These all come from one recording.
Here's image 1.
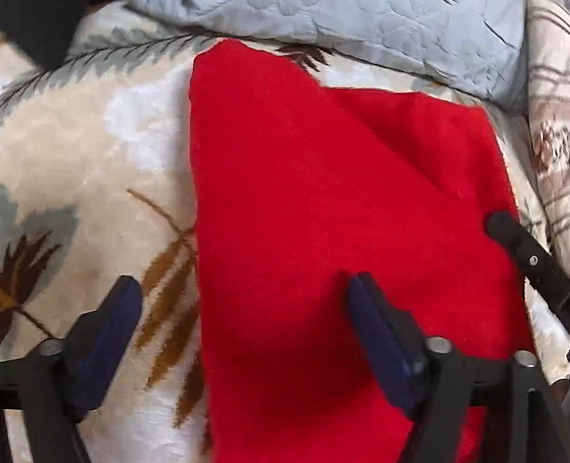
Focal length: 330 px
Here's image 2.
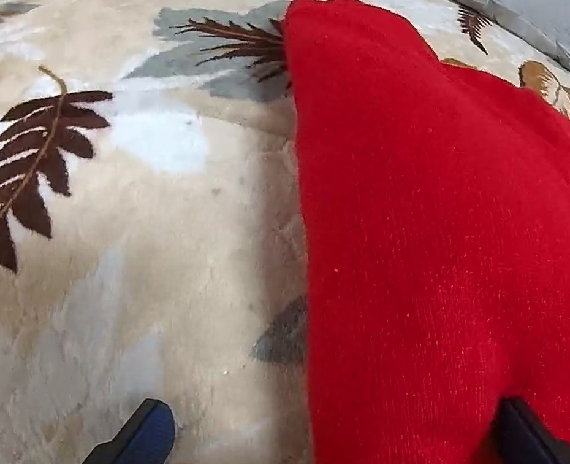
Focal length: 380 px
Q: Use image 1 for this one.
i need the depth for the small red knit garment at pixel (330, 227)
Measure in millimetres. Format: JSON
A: {"estimate_mm": 137}
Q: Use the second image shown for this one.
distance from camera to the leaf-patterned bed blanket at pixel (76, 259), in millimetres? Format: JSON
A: {"estimate_mm": 121}
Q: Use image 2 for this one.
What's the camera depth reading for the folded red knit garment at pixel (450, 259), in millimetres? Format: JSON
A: {"estimate_mm": 94}
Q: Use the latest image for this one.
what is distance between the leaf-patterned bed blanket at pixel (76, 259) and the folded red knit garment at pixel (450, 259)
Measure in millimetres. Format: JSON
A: {"estimate_mm": 122}
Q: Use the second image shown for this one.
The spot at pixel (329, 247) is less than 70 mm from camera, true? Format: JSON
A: {"estimate": false}
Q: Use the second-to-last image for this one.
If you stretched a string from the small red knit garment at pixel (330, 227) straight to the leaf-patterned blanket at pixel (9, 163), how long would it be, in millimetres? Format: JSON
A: {"estimate_mm": 199}
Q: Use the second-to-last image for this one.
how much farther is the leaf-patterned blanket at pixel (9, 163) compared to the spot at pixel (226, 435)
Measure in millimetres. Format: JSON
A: {"estimate_mm": 44}
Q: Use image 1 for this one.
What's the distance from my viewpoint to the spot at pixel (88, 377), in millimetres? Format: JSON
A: {"estimate_mm": 64}
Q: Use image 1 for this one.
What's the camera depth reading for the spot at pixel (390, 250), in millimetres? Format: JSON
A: {"estimate_mm": 139}
